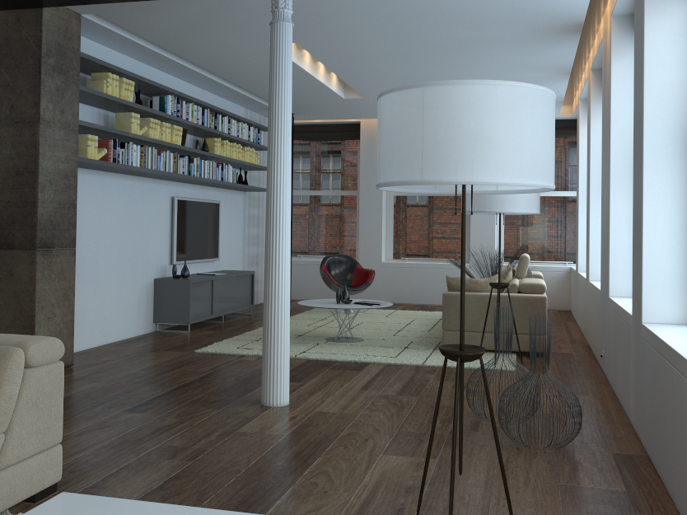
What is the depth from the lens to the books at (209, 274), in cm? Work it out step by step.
Edge pixels: (195, 273), (226, 273)
Actual span across the line of sight ≈ 39.3 cm
Span in pixels = 226 - 195 = 31 px
Focal length ≈ 730 px
Depth = focal length × actual span / span in pixels = 730 × 39.3 / 31 = 925.5 cm
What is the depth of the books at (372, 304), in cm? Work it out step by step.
Edge pixels: (353, 303), (391, 306)
Actual span across the line of sight ≈ 40.1 cm
Span in pixels = √((391 - 353)² + (306 - 303)²) = 38 px
Depth = focal length × actual span / span in pixels = 730 × 40.1 / 38 = 770.3 cm
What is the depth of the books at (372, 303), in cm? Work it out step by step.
Edge pixels: (354, 302), (391, 305)
Actual span across the line of sight ≈ 39.4 cm
Span in pixels = √((391 - 354)² + (305 - 302)²) = 37 px
Depth = focal length × actual span / span in pixels = 730 × 39.4 / 37 = 777.4 cm
